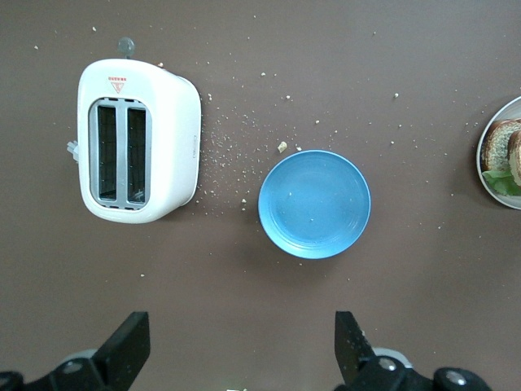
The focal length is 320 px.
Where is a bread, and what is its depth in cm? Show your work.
Position in the image: (494, 151)
Endpoints: (492, 169), (506, 119)
Size in pixels = sqrt((506 - 492)^2 + (169 - 119)^2) = 52 px
Physical size ≈ 8.3 cm
Depth = focal length * physical size / size in pixels = 320 * 8.3 / 52 = 51.1 cm
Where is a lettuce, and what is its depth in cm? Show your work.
Position in the image: (500, 181)
Endpoints: (501, 171), (501, 194)
Size in pixels = 194 - 171 = 23 px
Physical size ≈ 4.0 cm
Depth = focal length * physical size / size in pixels = 320 * 4.0 / 23 = 55.7 cm
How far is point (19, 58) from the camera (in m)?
0.56
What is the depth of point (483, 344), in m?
0.62
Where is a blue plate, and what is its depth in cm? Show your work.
Position in the image: (313, 197)
Endpoints: (258, 204), (369, 204)
Size in pixels = 369 - 258 = 111 px
Physical size ≈ 19.7 cm
Depth = focal length * physical size / size in pixels = 320 * 19.7 / 111 = 56.8 cm
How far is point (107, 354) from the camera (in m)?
0.11
